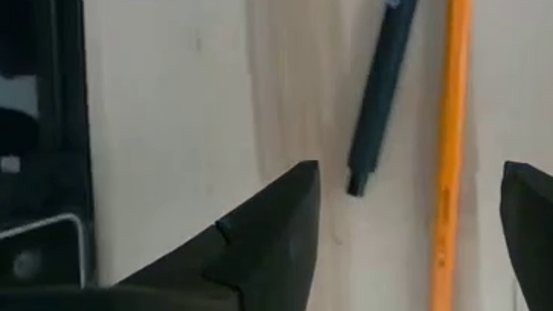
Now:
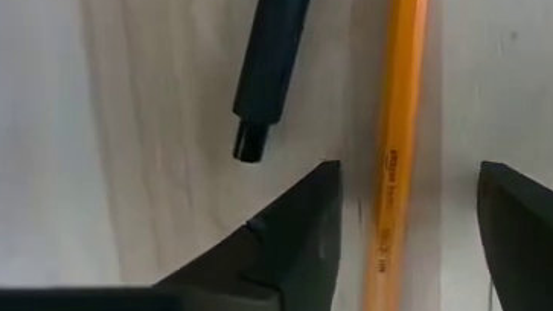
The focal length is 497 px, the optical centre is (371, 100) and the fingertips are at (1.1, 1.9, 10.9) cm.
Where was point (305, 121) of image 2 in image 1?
[390, 170]
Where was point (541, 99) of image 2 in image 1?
[543, 146]
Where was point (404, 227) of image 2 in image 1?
[454, 237]
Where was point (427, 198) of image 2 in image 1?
[468, 218]
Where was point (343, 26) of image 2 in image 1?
[413, 107]
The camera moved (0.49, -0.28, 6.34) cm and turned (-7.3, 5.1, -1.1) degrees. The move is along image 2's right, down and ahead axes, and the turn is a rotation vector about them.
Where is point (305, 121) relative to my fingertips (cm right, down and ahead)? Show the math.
Match in image 1: (390, 170)
Lens distortion: small
Corrected for the turn = (390, 170) rotated by (7.3, -5.1, 1.1) degrees = (345, 106)
Disparity in x = 345 - 305 = 40 px
Pixels from centre = 345 - 371 = -26 px
Depth = (focal length * move right - pixels from centre * move ahead) / disparity = (497 * 0.49 - (-26) * 6.34) / 40 = (243.53 - (-164.84)) / 40 = 408.37 / 40 = 10.2 cm
Right of the camera = (x - centre x) * depth / focal length = (305 - 371) * 10.2 / 497 = -1.4 cm
Down from the camera = (y - centre y) * depth / focal length = (121 - 100) * 10.2 / 497 = 0.4 cm
From the fingertips = (right, down, depth) - fingertips = (-1.4, 0.4, 10.2) - (1.1, 1.9, 10.9) = (-2.5, -1.5, -0.7) cm
Is that point where the fingertips would close? maybe
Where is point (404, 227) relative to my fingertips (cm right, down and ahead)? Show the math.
Match in image 1: (454, 237)
Lens distortion: small
Corrected for the turn = (454, 237) rotated by (7.3, -5.1, 1.1) degrees = (406, 171)
Disparity in y = 171 - 227 = -56 px
Pixels from centre = 171 - 100 = 71 px
Depth = (focal length * move down - pixels from centre * move ahead) / disparity = (497 * (-0.28) - 71 * 6.34) / (-56) = (-139.16 - 450.14) / (-56) = -589.3 / (-56) = 10.5 cm
Right of the camera = (x - centre x) * depth / focal length = (404 - 371) * 10.5 / 497 = 0.7 cm
Down from the camera = (y - centre y) * depth / focal length = (227 - 100) * 10.5 / 497 = 2.7 cm
From the fingertips = (right, down, depth) - fingertips = (0.7, 2.7, 10.5) - (1.1, 1.9, 10.9) = (-0.4, 0.8, -0.4) cm
Is that point where the fingertips would close? yes
